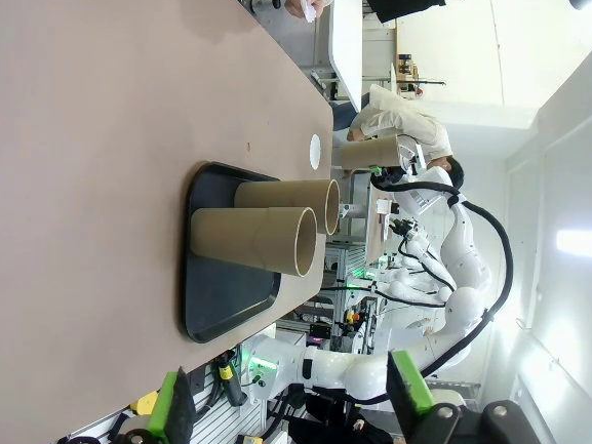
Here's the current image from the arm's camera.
Operator: Quick one: depth of the spot at (231, 279) in cm? Answer in a sentence.
Robot: The spot at (231, 279) sits about 60.9 cm away.
Operator: Find which of the spot at (288, 335) and the spot at (330, 200) lies farther from the camera. Answer in a sentence.
Robot: The spot at (288, 335), it's more distant.
Operator: How much is the distance from the tray at (216, 300) to the spot at (460, 135) in cm? Tell me briefly.
Robot: Around 401.3 cm.
Operator: Say the depth of the tray at (216, 300). Answer in cm. Tell me briefly.
Robot: Looks like 56.9 cm.
